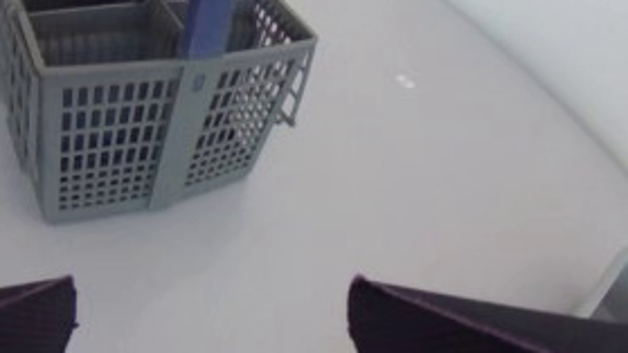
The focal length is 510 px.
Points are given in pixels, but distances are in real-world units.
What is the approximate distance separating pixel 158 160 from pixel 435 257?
0.21 metres

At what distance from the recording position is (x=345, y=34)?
53.8 cm

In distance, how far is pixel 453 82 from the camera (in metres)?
0.56

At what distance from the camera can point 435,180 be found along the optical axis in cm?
42.6

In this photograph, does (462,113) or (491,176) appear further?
(462,113)

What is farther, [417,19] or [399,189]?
[417,19]

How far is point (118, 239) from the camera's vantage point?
278 mm

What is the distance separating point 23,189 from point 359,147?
0.844 ft

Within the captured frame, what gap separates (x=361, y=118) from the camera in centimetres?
44.6

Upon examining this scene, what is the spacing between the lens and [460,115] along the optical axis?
0.52m

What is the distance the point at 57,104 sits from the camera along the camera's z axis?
0.20 metres

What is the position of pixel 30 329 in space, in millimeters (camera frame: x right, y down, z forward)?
(-50, 29, 79)

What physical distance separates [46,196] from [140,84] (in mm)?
84

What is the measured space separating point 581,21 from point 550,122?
0.16m

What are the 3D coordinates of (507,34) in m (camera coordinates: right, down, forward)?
(0.289, -0.200, 0.693)

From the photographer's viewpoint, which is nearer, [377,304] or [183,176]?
[377,304]

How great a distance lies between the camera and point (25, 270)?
24.1 cm

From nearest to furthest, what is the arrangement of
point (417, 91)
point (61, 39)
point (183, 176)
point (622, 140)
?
point (61, 39), point (183, 176), point (417, 91), point (622, 140)

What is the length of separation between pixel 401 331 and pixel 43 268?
230 millimetres

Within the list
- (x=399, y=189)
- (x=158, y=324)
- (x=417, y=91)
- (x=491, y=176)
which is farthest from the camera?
(x=417, y=91)

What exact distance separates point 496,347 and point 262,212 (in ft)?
0.91

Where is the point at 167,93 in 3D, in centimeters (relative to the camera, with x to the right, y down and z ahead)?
(-6.7, -3.9, 22.9)

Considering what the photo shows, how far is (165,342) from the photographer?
25.0 centimetres
